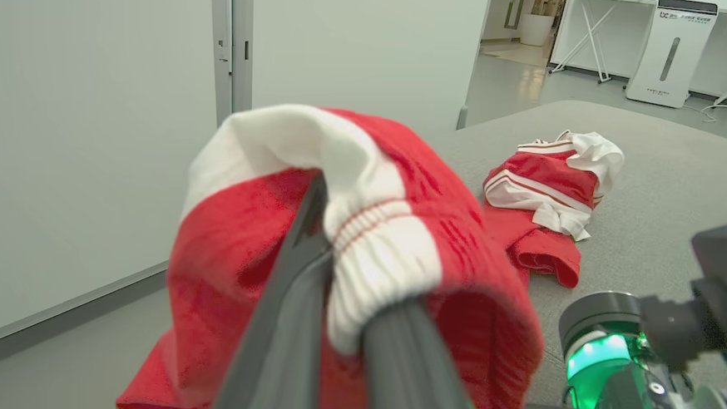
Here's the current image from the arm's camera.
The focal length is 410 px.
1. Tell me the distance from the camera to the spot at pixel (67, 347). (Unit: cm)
67.8 cm
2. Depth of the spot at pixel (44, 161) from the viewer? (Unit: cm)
55.7 cm
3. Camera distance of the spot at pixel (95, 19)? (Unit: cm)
53.0 cm
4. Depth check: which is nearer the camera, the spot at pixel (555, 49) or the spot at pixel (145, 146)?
the spot at pixel (145, 146)
